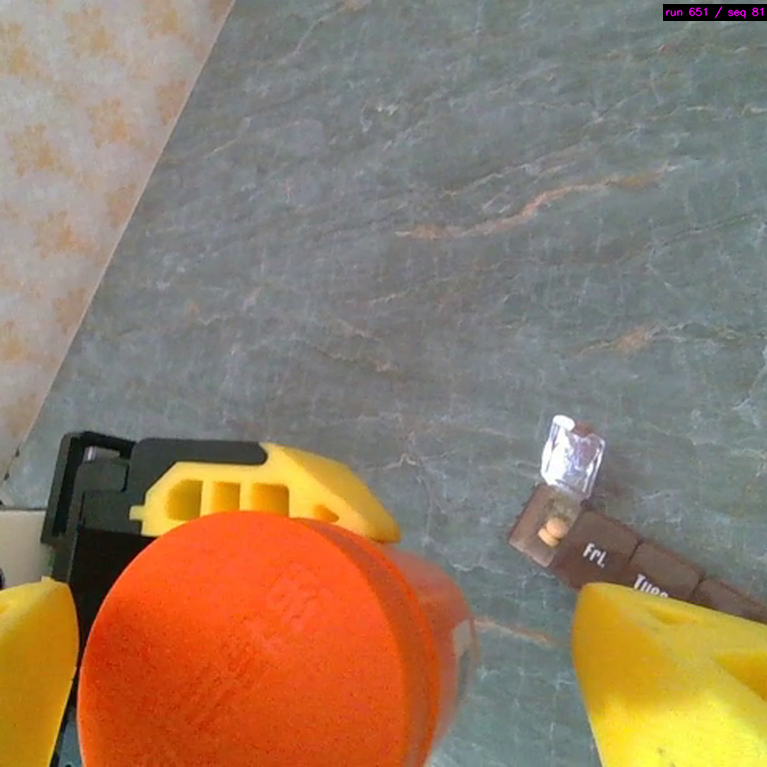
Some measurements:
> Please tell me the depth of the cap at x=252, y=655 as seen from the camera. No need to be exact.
8 centimeters
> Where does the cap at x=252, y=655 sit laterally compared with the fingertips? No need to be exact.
1 centimeter to the left
